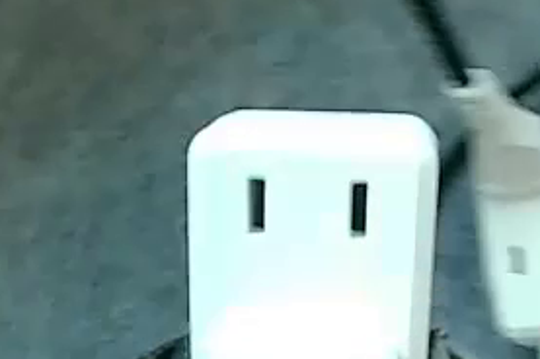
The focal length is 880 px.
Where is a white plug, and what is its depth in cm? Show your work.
Location: (310, 203)
Opposite edges: (192, 341), (427, 341)
Apparent span = 427 - 192 = 235 px
Physical span ~ 3.2 cm
Distance = focal length * physical span / apparent span = 880 * 3.2 / 235 = 12.0 cm
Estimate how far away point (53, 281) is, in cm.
32.0
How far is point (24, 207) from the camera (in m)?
0.332
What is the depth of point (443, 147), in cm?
24.6
